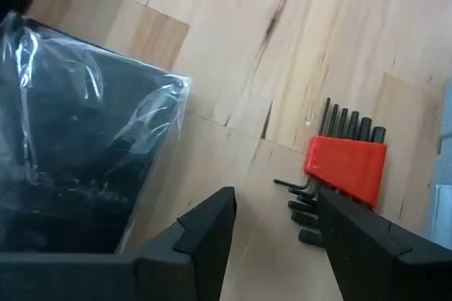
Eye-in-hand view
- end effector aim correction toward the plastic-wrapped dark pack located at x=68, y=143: left by 6.8cm, up by 3.0cm
